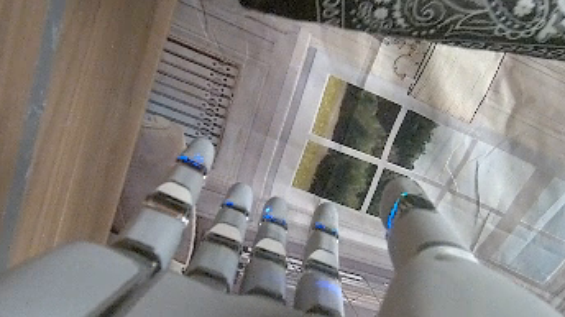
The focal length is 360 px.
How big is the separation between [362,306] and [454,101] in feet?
1.123

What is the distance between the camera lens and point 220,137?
542 millimetres

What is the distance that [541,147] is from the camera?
21.24 inches

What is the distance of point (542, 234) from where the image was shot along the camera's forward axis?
0.579 meters

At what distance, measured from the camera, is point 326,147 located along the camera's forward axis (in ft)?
1.820

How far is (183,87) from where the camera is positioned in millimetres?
524

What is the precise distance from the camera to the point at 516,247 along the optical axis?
1.963ft

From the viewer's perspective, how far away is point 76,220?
381 mm

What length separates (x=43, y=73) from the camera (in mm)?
246

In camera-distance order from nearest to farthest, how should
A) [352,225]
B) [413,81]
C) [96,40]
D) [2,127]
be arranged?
[2,127] → [96,40] → [413,81] → [352,225]

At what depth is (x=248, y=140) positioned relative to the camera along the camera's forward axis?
0.546 m

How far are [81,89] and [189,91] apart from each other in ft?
0.748

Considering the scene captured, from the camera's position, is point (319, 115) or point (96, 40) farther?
point (319, 115)

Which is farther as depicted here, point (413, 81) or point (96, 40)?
point (413, 81)

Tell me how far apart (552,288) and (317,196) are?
46.4cm

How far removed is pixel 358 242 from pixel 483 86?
288mm

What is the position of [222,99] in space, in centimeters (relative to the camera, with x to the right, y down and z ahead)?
(-8.1, -7.2, 53.1)

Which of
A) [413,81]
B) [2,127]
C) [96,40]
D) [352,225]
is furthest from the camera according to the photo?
[352,225]

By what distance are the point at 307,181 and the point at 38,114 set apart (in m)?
0.375

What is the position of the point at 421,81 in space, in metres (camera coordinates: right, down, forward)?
(0.203, -0.100, 0.533)

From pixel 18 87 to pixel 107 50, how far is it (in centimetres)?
11.2

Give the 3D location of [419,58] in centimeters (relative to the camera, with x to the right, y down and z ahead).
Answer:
(19.5, -12.7, 52.2)

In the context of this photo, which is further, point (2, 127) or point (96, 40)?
point (96, 40)
